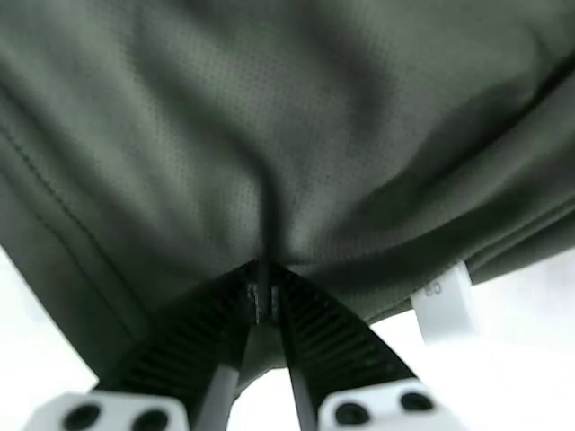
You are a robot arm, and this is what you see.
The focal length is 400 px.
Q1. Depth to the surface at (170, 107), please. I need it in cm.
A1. About 11.1 centimeters.

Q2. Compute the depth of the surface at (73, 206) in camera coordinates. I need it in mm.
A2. About 125 millimeters.

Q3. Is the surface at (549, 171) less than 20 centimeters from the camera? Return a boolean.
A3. True

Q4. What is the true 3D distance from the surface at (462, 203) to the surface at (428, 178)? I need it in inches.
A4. Straight line: 0.5 inches.

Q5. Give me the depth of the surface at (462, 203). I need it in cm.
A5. Depth: 12.1 centimeters.

